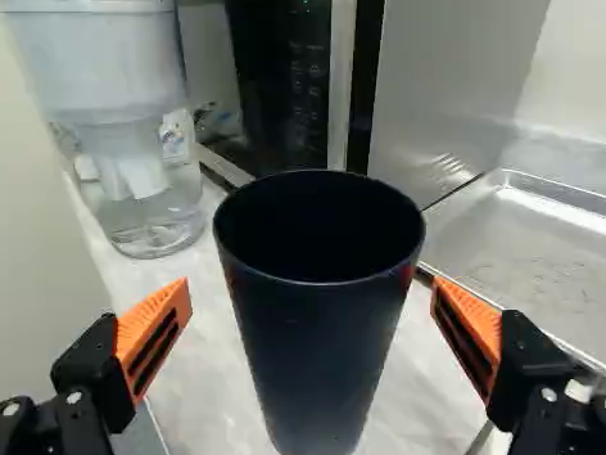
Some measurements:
**Question:** Guess how far the dark cup at (321, 341) is from the lens. Answer in a sentence.
**Answer:** The dark cup at (321, 341) lies at roughly 0.110m from the camera.

**Question:** Between the microwave at (450, 37) and the dark cup at (321, 341), how far is it? Answer in a sentence.
**Answer:** The estimated distance from the microwave at (450, 37) to the dark cup at (321, 341) is 0.288m.

**Question:** Between the metal tray at (565, 264) and the spot at (189, 432), which is at greater depth? Answer in a sentence.
**Answer:** Between the metal tray at (565, 264) and the spot at (189, 432), the more distant from the lens is the metal tray at (565, 264).

**Question:** What is the true 3D distance from the spot at (466, 310) to the metal tray at (565, 264)? Answer in a sentence.
**Answer:** The estimated distance from the metal tray at (565, 264) to the spot at (466, 310) is 0.283m.

